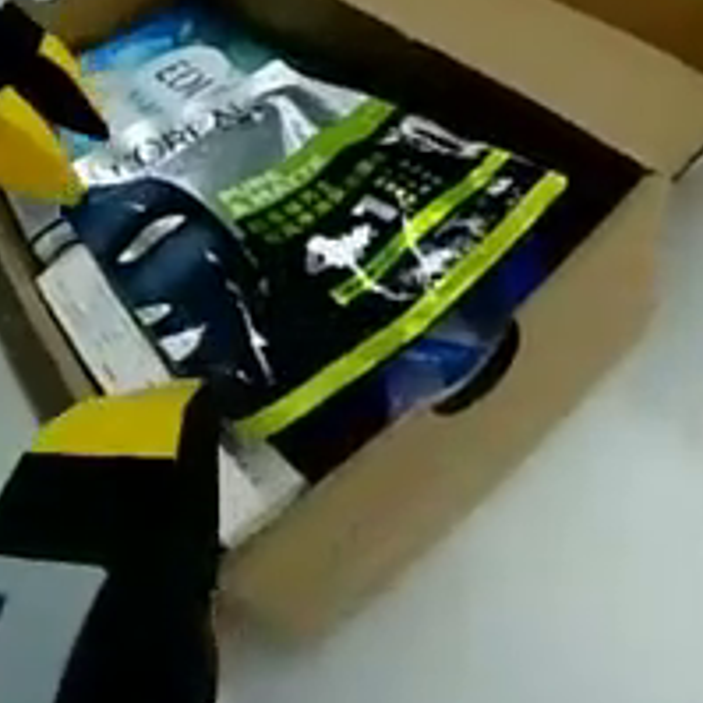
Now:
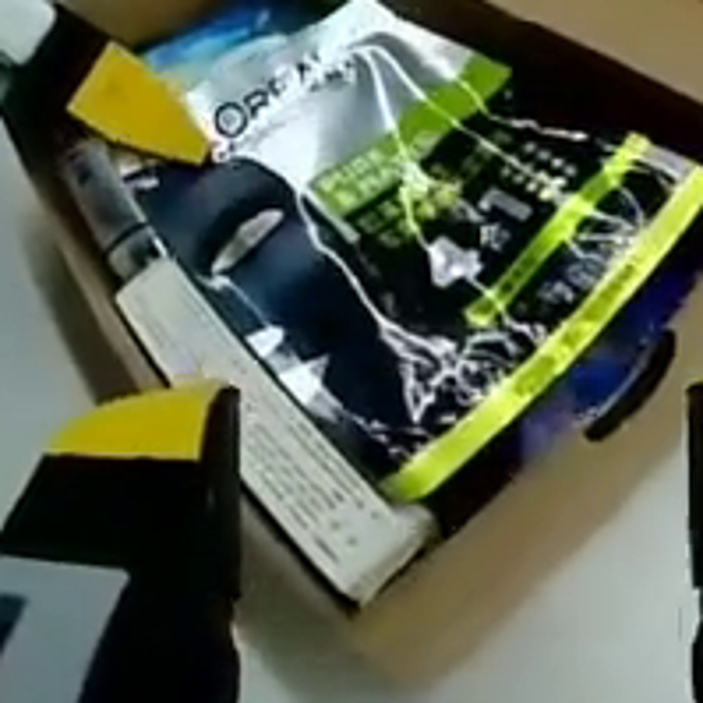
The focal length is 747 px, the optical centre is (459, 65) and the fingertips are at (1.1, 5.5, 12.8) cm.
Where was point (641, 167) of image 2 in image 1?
[499, 178]
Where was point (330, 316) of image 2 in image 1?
[212, 296]
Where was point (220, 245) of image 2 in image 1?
[128, 241]
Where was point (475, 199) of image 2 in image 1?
[351, 206]
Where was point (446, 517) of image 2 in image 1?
[311, 476]
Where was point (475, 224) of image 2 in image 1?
[348, 225]
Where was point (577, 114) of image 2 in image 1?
[454, 128]
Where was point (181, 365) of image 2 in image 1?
[93, 345]
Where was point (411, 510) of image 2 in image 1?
[285, 472]
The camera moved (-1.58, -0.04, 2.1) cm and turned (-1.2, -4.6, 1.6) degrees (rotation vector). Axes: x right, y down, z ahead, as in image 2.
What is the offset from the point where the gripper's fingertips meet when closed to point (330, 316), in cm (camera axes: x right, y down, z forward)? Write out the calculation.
In image 1: (212, 296)
Lens distortion: too large to triangulate
Depth ≈ 18.0 cm
Right of the camera ≈ -3.3 cm
Down from the camera ≈ 6.4 cm
Offset = (right, down, depth) - fingertips = (-3.3, 6.4, 18.0) - (1.1, 5.5, 12.8) = (-4.4, 0.9, 5.2) cm
Would closing now pinch that exact spot? no
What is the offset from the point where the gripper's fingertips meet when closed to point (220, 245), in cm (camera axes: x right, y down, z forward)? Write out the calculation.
In image 1: (128, 241)
Lens distortion: too large to triangulate
Depth ≈ 20.5 cm
Right of the camera ≈ -6.9 cm
Down from the camera ≈ 5.3 cm
Offset = (right, down, depth) - fingertips = (-6.9, 5.3, 20.5) - (1.1, 5.5, 12.8) = (-8.0, -0.2, 7.7) cm
Would closing now pinch that exact spot? no
